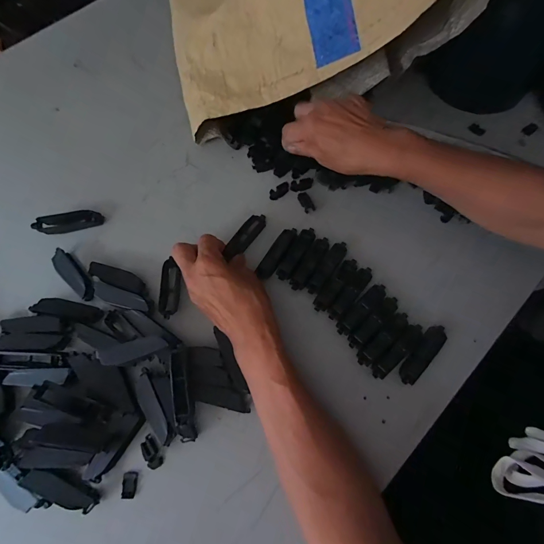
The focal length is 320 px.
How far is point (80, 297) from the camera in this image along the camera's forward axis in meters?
0.357

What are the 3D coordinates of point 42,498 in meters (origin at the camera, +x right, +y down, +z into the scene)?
(-0.204, 0.201, 0.286)

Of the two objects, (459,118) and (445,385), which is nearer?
(445,385)

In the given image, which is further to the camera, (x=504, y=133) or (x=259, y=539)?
(x=504, y=133)

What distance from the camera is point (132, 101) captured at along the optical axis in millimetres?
482

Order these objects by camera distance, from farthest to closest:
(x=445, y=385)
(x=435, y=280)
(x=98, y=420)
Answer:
(x=435, y=280)
(x=445, y=385)
(x=98, y=420)

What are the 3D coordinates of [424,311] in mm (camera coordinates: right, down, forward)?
(170, 44, 358)

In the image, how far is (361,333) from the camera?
0.341 meters

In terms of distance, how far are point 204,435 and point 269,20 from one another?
47.6 centimetres

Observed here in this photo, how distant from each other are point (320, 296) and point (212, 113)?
0.261 meters

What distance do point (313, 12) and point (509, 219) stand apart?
310mm

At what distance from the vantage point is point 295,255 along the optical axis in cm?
37.4

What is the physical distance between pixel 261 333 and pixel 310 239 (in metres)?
0.142

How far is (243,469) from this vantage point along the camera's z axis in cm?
31.7

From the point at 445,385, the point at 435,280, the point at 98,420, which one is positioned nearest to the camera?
the point at 98,420

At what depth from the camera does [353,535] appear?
0.241 m

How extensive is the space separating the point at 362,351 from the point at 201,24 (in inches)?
18.12

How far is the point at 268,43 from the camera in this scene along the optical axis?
0.393 metres

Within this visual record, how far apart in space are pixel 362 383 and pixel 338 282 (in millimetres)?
109

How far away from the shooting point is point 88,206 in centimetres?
40.7

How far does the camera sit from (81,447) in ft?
0.953

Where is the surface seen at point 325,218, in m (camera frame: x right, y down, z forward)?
(0.067, -0.067, 0.401)
